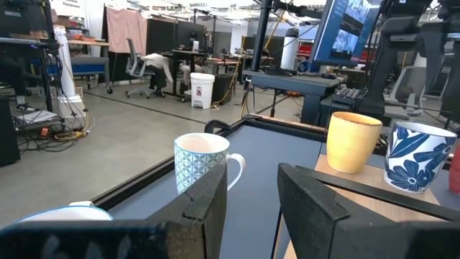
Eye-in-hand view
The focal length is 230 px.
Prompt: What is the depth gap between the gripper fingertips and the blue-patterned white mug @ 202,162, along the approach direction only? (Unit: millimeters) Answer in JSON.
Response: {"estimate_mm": 187}

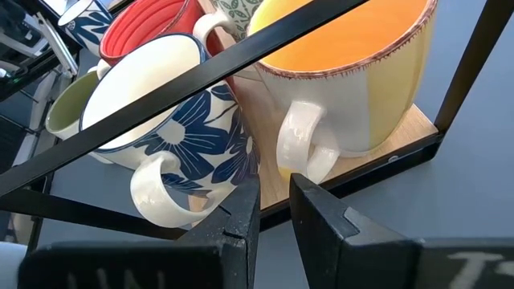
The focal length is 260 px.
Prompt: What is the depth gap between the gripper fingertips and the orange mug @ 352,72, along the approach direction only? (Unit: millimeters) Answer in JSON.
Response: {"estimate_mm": 36}

